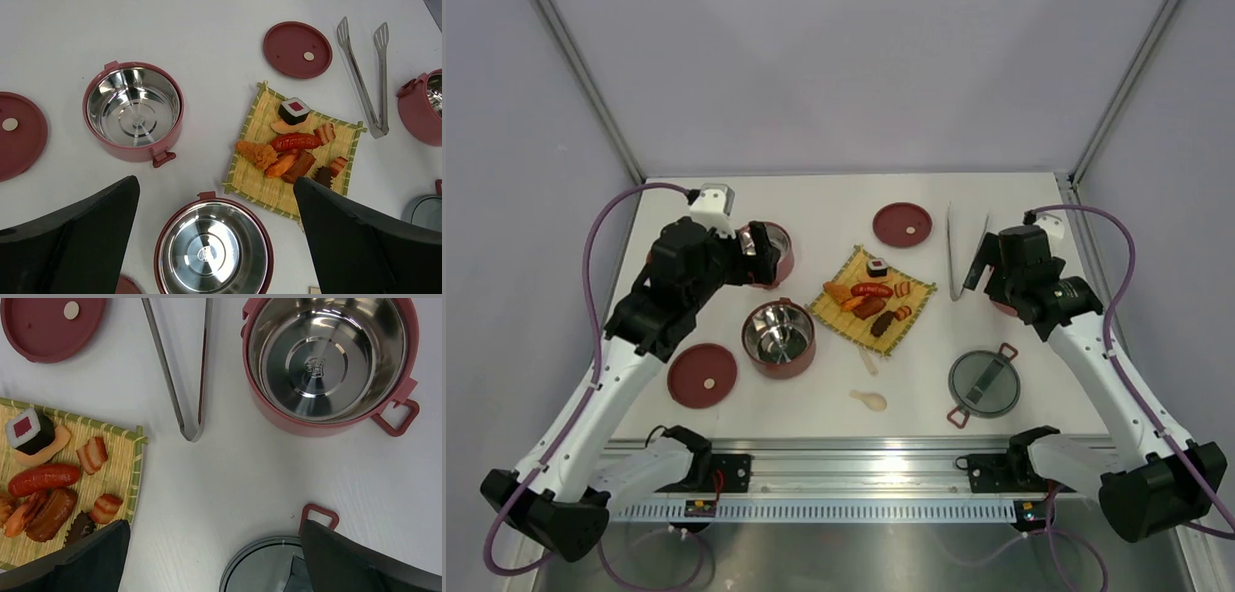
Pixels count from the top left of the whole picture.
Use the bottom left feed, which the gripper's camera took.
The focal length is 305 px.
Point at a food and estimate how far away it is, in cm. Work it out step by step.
Pixel: (43, 478)
Edges: (8, 486), (80, 469)
Apparent size = √((80 - 8)² + (486 - 469)²) = 74 px
Real size ≈ 9.0 cm
Distance from the camera = focal length · real size / apparent size = 305 · 9.0 / 74 = 37.1 cm
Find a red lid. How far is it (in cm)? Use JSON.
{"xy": [51, 325], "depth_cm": 36.3}
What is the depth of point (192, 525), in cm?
34.8
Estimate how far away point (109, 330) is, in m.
0.355
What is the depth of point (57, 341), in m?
0.361
